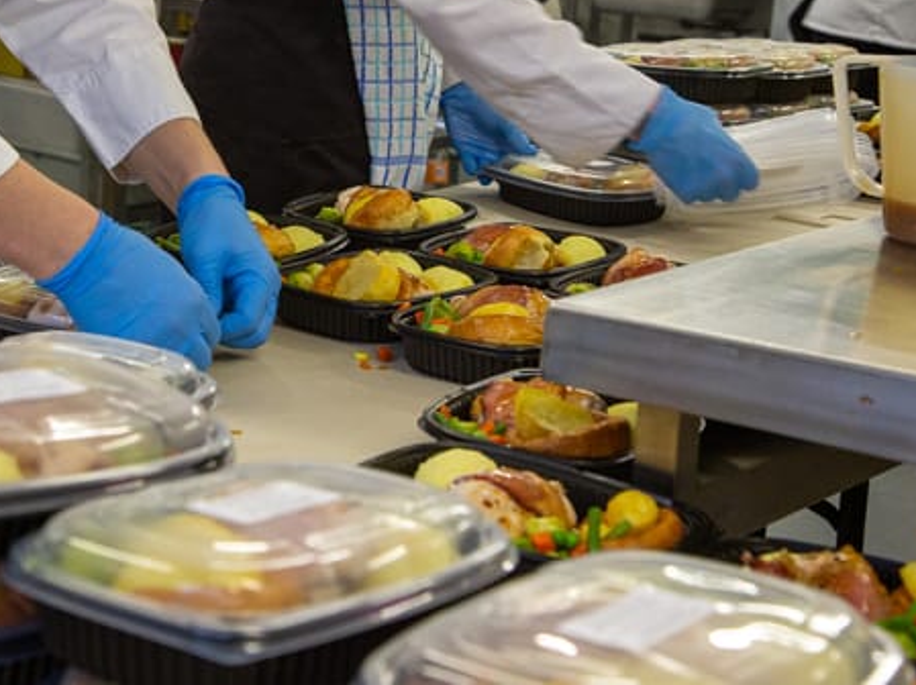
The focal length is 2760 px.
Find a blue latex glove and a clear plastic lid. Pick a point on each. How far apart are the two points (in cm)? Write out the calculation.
Blue latex glove: at (135, 294), depth ≈ 190.3 cm
Clear plastic lid: at (262, 559), depth ≈ 130.3 cm
Gap across the image ≈ 15.1 cm
Depth gap = 190.3 - 130.3 = 60.0 cm
Straight-line distance = √(gap across the image² + depth gap²) = √(15.1² + 60.0²) = 61.9 cm
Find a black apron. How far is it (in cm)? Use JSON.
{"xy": [280, 86], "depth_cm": 297.0}
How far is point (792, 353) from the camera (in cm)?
164.5
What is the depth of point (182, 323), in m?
1.932
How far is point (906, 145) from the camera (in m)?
1.961
